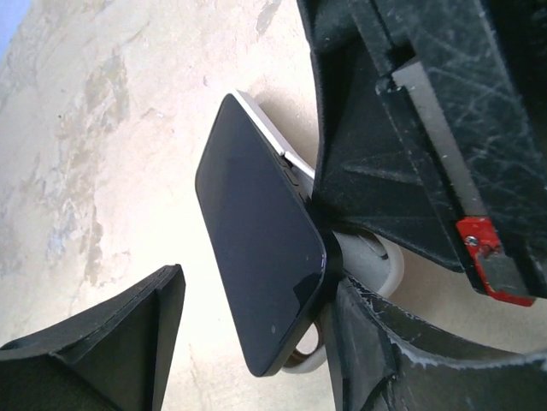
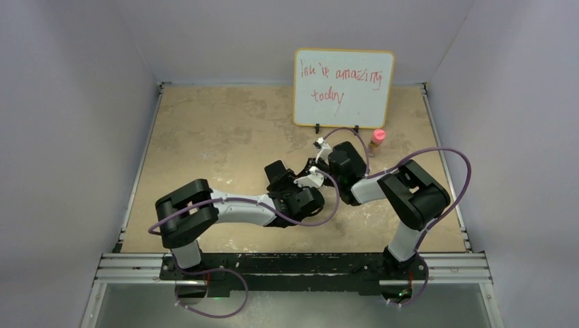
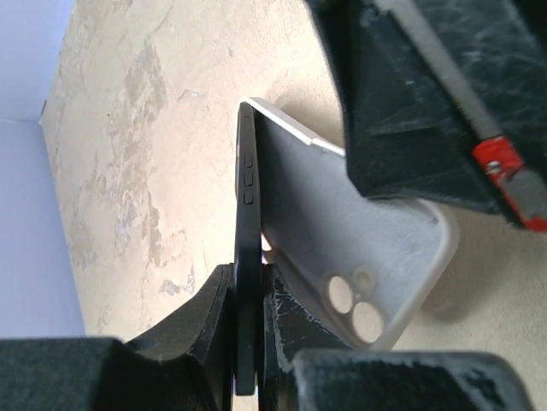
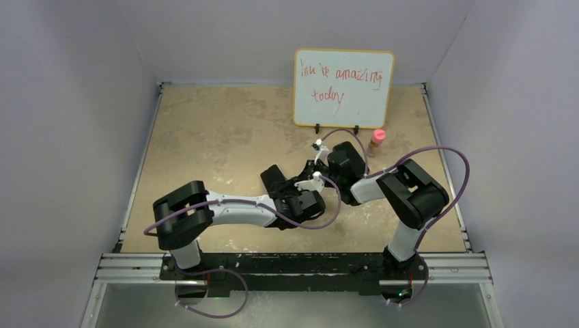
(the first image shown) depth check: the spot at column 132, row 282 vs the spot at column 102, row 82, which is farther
the spot at column 102, row 82
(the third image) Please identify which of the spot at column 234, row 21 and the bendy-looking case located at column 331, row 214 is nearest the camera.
the bendy-looking case located at column 331, row 214
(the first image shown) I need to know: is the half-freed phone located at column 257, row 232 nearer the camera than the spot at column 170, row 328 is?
no
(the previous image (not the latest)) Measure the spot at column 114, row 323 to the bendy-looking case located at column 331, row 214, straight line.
15.5 inches
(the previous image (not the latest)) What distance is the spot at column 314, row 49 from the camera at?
8.3 inches
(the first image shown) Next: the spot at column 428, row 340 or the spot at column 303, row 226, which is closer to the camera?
the spot at column 428, row 340
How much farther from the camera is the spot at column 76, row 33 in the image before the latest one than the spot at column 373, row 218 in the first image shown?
15.2 inches
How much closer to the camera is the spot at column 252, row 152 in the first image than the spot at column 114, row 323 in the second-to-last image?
10.9 inches
